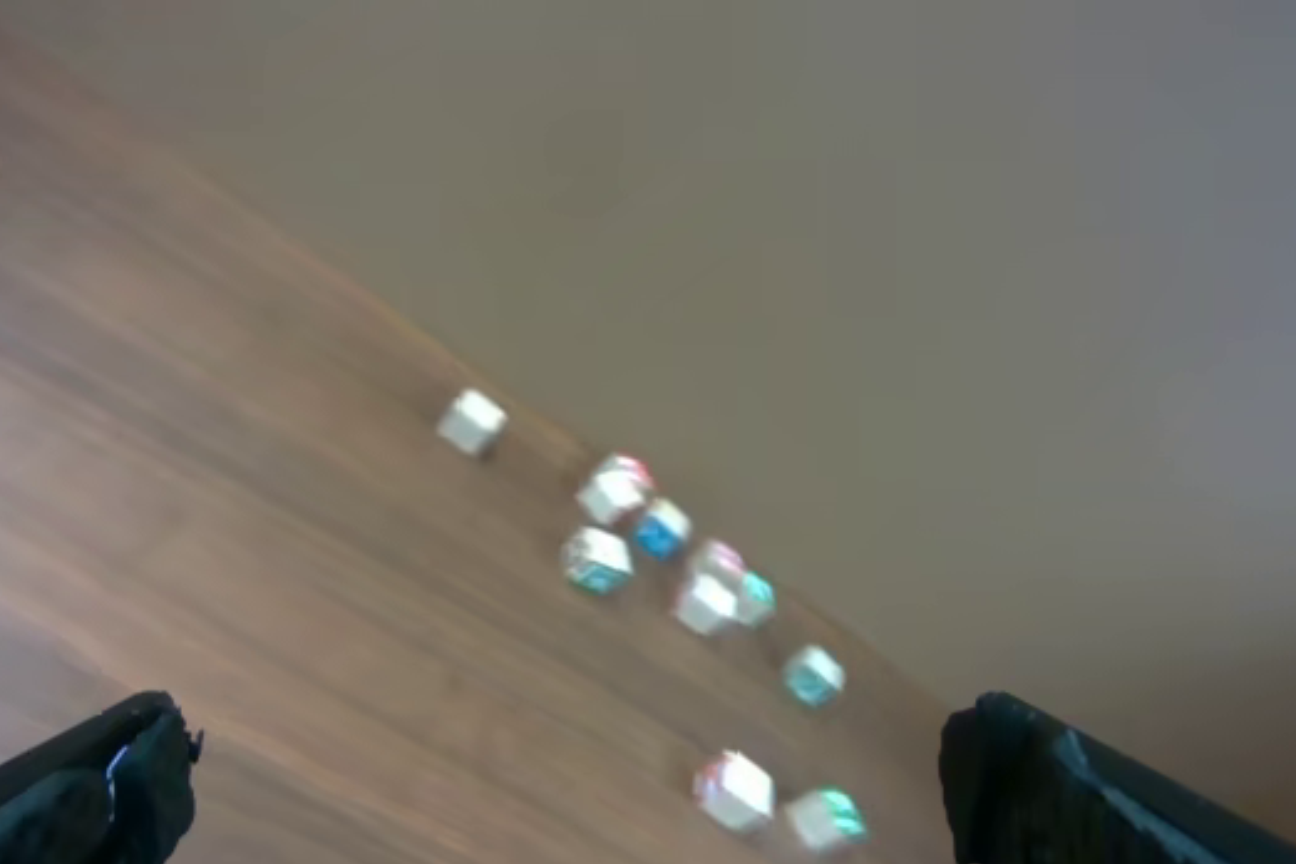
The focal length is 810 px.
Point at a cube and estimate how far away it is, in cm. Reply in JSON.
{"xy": [731, 783], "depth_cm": 49.1}
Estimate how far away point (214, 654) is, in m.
0.37
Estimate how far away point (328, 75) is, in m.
0.55
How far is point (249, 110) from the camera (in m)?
0.57
